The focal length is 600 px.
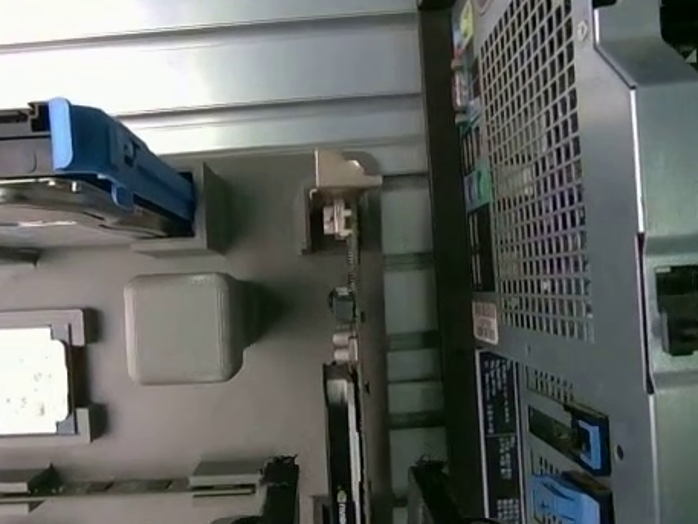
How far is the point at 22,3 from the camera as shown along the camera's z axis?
11.83 inches

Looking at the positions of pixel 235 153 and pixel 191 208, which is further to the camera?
pixel 235 153

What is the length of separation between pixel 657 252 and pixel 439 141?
0.543ft

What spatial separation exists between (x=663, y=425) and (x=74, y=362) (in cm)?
25.4

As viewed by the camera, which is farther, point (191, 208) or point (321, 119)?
point (321, 119)

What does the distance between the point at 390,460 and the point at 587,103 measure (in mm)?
198

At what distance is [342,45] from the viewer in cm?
30.3

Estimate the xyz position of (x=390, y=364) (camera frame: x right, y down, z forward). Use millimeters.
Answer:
(20, 51, 298)

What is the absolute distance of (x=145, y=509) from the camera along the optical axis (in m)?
0.277

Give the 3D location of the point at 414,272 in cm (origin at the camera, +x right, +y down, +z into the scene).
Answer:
(3.2, 0.6, 29.9)

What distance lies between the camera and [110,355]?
0.289 m

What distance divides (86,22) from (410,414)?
0.254 meters

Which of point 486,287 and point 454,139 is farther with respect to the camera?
point 454,139

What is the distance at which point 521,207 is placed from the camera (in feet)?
0.708

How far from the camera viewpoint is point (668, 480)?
13.4 cm

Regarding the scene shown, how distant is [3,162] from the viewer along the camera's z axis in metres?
0.146

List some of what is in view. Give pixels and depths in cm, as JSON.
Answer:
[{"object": "gpu", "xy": [345, 407], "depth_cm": 22.1}]

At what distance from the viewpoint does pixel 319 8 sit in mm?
303
